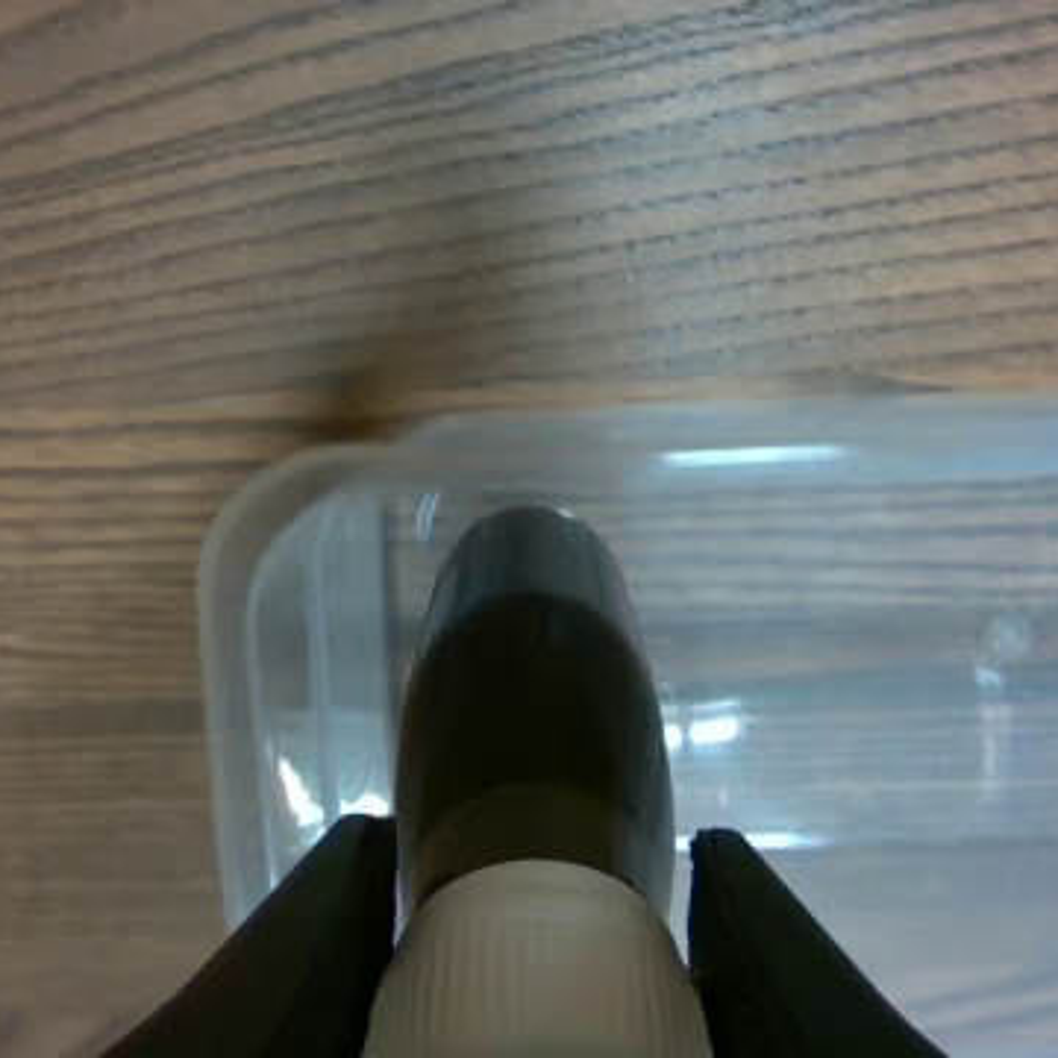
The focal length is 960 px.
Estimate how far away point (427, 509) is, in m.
0.222
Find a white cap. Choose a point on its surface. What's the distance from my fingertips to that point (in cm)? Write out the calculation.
Where the fingertips would meet: at (523, 870), depth ~ 9.5 cm
White cap: at (539, 971), depth ~ 7.4 cm
Forward = object depth - fingertip depth = 7.4 - 9.5 = -2.1 cm
Right of the fingertips ~ 0.1 cm
Down from the fingertips ~ 0.0 cm
Straight-line distance = sqrt(forward**2 + right**2 + down**2) = sqrt((-2.1)**2 + 0.1**2 + 0.0**2) = 2.1 cm
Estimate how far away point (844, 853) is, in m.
0.247
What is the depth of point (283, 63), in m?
0.197
